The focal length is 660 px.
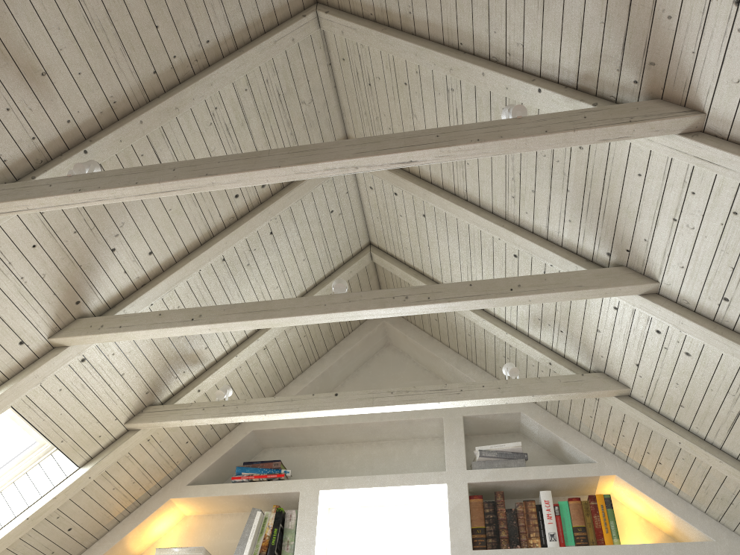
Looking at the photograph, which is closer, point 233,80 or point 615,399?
point 233,80

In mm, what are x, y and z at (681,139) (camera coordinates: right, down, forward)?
(781, -343, 1702)

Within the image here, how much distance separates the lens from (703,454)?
2356mm

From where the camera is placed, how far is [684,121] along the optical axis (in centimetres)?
168

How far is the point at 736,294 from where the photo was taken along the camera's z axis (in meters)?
1.90

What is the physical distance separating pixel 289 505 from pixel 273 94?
188 cm

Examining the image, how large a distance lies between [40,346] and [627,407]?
87.6 inches

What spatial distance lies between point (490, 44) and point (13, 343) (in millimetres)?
1860

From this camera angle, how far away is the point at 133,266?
2.49 m

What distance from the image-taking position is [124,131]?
2.20 meters

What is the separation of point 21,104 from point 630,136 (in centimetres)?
170

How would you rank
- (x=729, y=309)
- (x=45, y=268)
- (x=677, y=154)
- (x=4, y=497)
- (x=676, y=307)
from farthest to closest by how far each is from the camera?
1. (x=4, y=497)
2. (x=45, y=268)
3. (x=676, y=307)
4. (x=729, y=309)
5. (x=677, y=154)

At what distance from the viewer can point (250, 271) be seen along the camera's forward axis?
2906mm

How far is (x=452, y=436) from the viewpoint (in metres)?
3.09

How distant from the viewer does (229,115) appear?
249 centimetres

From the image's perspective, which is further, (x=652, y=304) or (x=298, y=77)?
(x=298, y=77)

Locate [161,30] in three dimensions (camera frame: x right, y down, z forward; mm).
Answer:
(-656, -770, 2185)

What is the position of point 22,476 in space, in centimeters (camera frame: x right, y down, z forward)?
(-150, 85, 274)

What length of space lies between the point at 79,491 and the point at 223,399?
29.7 inches

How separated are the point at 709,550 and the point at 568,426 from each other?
77 cm

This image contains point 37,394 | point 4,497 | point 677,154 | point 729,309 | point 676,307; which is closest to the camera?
point 677,154

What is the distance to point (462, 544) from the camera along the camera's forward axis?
271 centimetres

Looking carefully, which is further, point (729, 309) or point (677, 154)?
point (729, 309)
